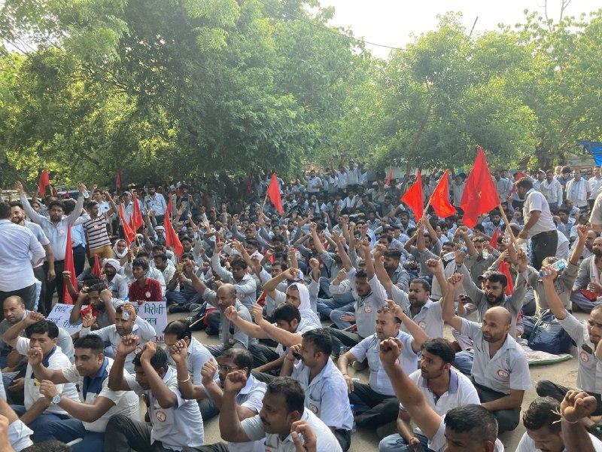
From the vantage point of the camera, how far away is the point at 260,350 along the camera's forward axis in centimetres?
632

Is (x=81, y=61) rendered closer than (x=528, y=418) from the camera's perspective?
No

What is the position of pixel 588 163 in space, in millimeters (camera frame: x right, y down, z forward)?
(15256, -3339, 31484)

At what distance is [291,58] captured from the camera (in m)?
18.6

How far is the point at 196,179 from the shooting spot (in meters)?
20.0

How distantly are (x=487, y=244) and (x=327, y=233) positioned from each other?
111 inches

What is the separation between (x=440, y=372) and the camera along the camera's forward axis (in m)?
3.78

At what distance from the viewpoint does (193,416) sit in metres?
4.19

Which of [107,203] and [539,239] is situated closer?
[539,239]

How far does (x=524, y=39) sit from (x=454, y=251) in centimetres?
2145

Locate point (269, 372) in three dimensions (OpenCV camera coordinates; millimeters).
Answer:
(-318, 1453, 5883)

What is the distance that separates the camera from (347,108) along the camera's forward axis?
21.9 m

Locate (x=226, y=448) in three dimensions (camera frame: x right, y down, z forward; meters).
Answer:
(-0.53, 1.58, 4.22)

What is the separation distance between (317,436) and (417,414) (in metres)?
0.55

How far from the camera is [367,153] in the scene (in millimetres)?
21297

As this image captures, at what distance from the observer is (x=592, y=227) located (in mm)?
7277

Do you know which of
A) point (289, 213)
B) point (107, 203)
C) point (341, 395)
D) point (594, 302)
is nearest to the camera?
point (341, 395)

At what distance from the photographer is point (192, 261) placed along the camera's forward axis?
22.5 ft

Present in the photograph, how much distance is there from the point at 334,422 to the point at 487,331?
4.39 feet

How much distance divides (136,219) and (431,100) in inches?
394

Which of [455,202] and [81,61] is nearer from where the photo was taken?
[81,61]

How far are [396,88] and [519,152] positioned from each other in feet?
14.1

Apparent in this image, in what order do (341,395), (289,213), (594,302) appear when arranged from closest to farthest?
(341,395) → (594,302) → (289,213)
